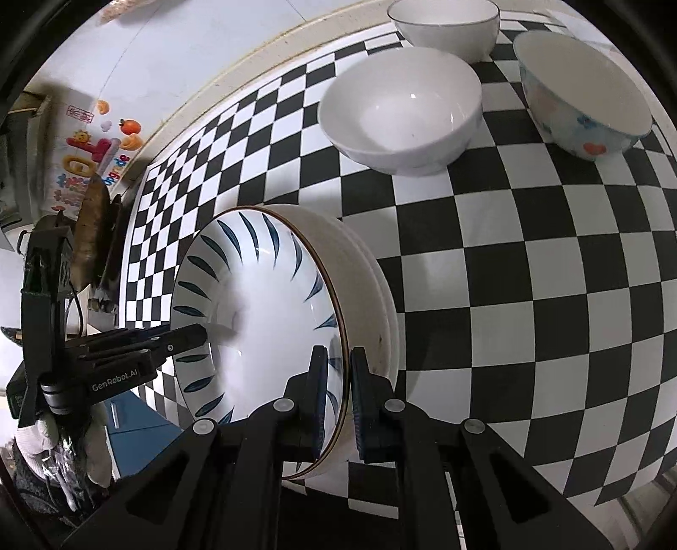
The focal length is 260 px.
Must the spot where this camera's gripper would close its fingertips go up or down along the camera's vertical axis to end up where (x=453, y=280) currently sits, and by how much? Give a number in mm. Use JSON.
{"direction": "up", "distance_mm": 40}

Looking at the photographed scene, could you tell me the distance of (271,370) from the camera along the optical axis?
6.93 inches

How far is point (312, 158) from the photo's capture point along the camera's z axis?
0.245 m

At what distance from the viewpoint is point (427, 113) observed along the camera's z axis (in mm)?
184

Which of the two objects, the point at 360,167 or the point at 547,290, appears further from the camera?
the point at 360,167

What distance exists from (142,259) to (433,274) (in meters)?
0.524

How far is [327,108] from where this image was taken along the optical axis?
17.3 centimetres

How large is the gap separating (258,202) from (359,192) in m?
0.120

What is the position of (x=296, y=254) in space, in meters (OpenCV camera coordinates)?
(-0.025, -0.020, 0.162)

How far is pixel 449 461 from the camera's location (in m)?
0.060

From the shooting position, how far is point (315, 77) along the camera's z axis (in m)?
0.271

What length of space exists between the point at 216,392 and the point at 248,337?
0.068m

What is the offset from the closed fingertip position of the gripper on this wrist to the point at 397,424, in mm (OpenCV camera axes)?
(17, 5, -60)

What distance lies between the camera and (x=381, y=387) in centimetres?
8.8

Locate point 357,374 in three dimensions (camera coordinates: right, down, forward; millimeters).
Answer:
(8, 33, 95)

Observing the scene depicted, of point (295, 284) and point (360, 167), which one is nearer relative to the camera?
point (295, 284)

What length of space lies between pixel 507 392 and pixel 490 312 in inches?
2.29

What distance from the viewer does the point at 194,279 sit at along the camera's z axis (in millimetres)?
197

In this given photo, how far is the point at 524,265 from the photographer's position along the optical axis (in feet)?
0.483

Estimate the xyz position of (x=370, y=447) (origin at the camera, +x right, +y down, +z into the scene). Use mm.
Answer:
(9, 46, 64)

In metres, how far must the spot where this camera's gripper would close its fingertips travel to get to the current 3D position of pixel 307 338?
0.038

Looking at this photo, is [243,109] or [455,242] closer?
[455,242]

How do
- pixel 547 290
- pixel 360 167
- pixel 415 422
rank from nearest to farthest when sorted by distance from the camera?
pixel 415 422
pixel 547 290
pixel 360 167

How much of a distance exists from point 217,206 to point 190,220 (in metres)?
0.068

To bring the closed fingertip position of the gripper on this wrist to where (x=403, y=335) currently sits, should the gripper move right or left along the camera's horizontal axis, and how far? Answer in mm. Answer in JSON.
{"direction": "right", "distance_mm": 46}

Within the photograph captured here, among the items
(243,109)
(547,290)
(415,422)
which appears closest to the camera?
(415,422)
